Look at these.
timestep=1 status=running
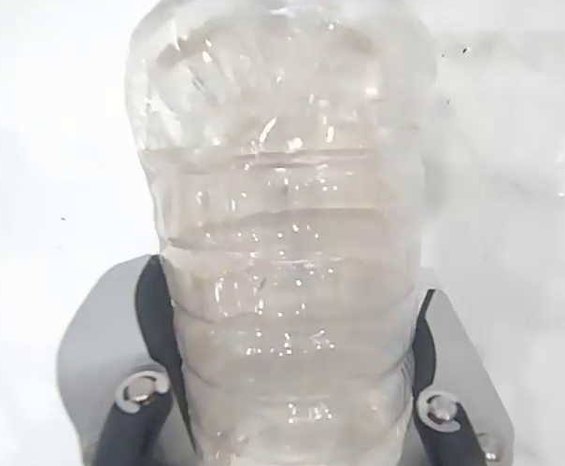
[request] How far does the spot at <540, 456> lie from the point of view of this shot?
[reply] Around 16 centimetres.
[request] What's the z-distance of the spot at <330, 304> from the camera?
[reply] Around 9 centimetres.
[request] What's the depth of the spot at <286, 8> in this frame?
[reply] Around 8 centimetres.
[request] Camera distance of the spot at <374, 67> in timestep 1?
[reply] Around 9 centimetres.
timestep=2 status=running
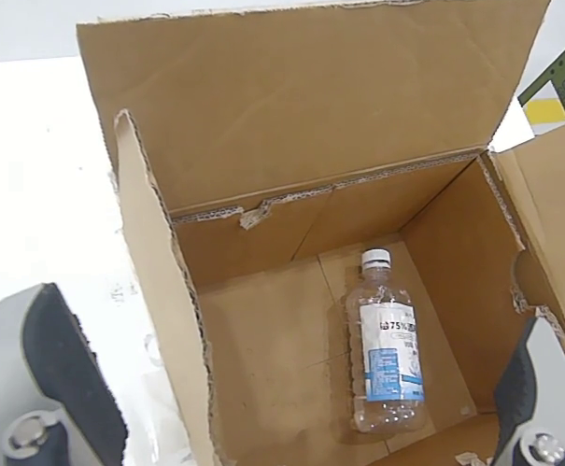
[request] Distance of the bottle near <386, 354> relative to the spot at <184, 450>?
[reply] Around 20 centimetres.
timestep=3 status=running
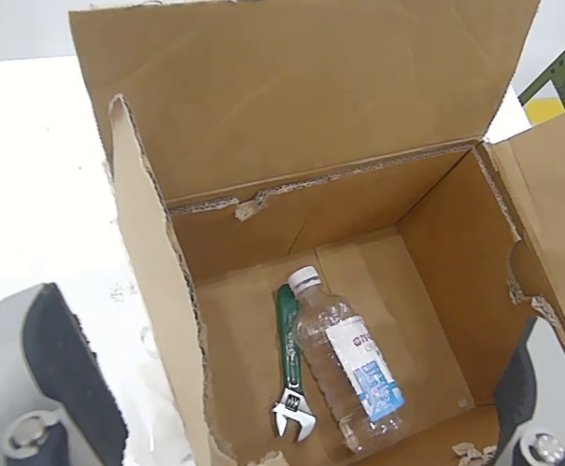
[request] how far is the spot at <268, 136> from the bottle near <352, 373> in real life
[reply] Around 22 centimetres.
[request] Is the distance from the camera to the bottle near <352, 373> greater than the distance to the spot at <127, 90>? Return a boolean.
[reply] True
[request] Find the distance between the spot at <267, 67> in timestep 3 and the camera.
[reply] Around 26 centimetres.
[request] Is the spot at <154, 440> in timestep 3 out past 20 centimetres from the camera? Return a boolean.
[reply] True
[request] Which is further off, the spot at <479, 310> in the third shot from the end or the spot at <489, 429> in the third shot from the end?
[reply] The spot at <479, 310> in the third shot from the end.
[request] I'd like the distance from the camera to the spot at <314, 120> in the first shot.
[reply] Around 9 centimetres.
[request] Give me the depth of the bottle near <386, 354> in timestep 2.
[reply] Around 37 centimetres.
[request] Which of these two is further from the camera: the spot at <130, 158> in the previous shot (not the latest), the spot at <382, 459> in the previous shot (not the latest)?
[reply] The spot at <382, 459> in the previous shot (not the latest).
